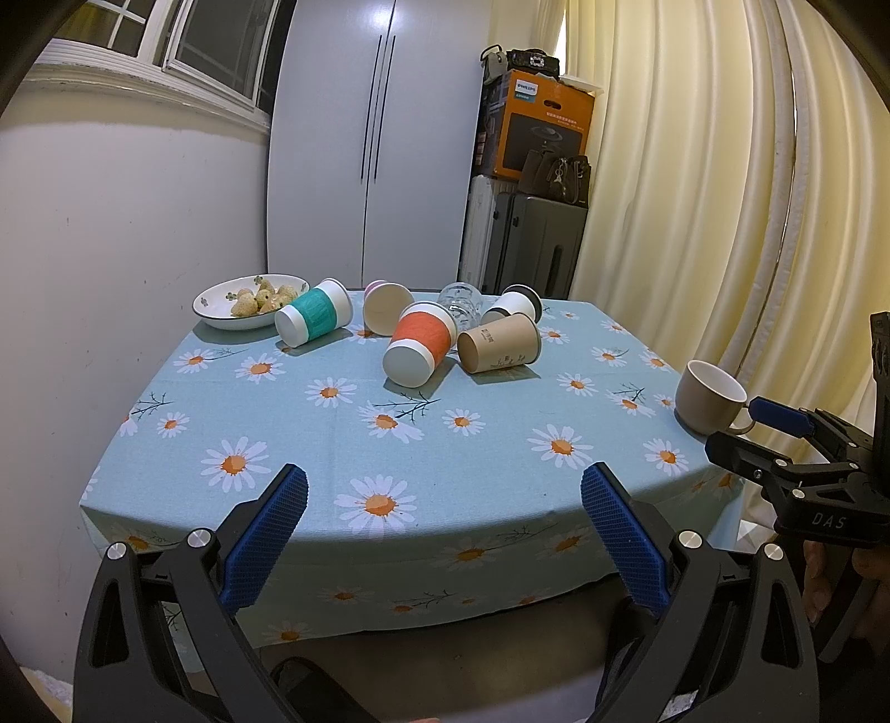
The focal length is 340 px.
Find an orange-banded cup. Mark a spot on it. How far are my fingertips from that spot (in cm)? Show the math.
Where the fingertips would meet: pixel (446, 462), depth ≈ 13.1 cm
Orange-banded cup: pixel (424, 335), depth ≈ 37.3 cm
Ahead = object depth − fingertip depth = 37.3 − 13.1 = 24.2 cm
Right of the fingertips ≈ -2.4 cm
Down from the fingertips ≈ -7.5 cm
Distance = √(ahead² + right² + down²) = √(24.2² + (-2.4)² + (-7.5)²) = 25.4 cm
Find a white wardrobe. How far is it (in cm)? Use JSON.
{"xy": [375, 111], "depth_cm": 125.3}
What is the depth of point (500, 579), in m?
0.30
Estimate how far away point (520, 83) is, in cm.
106.0
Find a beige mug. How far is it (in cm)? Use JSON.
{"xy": [709, 400], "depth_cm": 32.6}
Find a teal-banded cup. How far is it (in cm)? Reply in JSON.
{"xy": [322, 310], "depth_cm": 42.3}
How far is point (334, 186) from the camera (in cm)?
141.2
